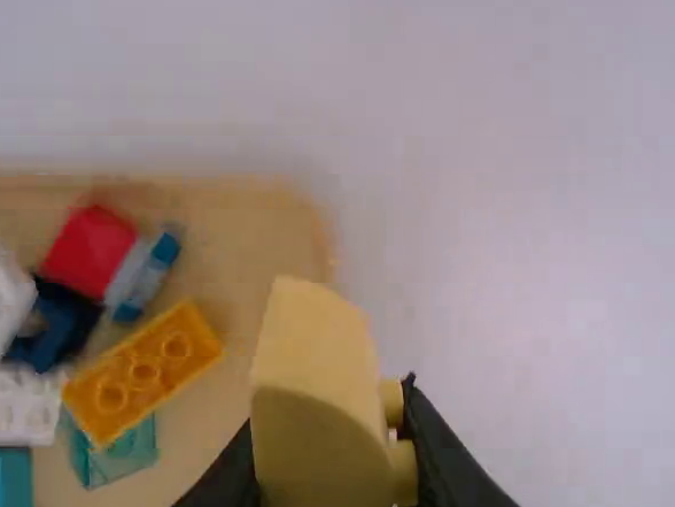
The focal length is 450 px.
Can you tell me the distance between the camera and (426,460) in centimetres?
6.3

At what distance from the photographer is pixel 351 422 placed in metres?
0.065

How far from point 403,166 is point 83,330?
0.165 m

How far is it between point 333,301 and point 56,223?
0.195m

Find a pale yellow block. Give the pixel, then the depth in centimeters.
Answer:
[313,407], 6.3 centimeters

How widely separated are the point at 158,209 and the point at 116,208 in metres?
0.022

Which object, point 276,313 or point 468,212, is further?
point 468,212

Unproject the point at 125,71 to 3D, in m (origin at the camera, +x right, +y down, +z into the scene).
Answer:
(-0.103, -0.089, 0.217)

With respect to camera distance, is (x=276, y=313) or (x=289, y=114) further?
(x=289, y=114)

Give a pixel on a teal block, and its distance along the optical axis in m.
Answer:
(117, 450), 0.217 m

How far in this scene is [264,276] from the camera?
211mm

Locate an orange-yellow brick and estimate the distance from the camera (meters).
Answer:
(141, 373), 0.197 meters

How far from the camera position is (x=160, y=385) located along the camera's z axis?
0.197 metres

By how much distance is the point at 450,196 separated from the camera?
200mm

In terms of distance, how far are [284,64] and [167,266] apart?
4.23 inches

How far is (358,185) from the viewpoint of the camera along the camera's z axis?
20.5 centimetres

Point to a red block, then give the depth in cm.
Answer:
(88, 250), 19.4 cm

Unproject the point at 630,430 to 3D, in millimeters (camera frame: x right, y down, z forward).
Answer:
(129, 78, 196)

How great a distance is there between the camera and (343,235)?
20.7 cm

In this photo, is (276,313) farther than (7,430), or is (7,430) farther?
(7,430)

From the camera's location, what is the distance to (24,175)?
0.734 ft
